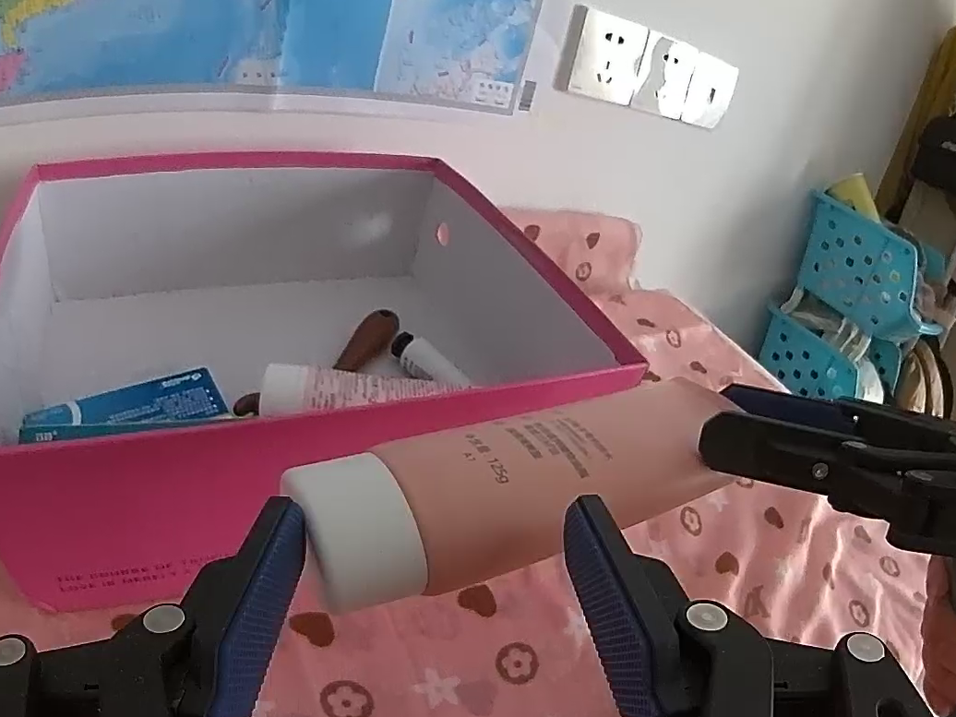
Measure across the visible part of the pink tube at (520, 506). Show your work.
True span ≈ 3.8 cm
Edges: (501, 420), (533, 562)
Apparent span = √((533 - 501)² + (562 - 420)²) = 146 px
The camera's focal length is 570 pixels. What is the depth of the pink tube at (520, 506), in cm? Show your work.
Depth = focal length × true span / apparent span = 570 × 3.8 / 146 = 14.8 cm
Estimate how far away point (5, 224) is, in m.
0.226
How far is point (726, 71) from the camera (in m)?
0.527
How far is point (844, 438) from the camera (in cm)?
13.1
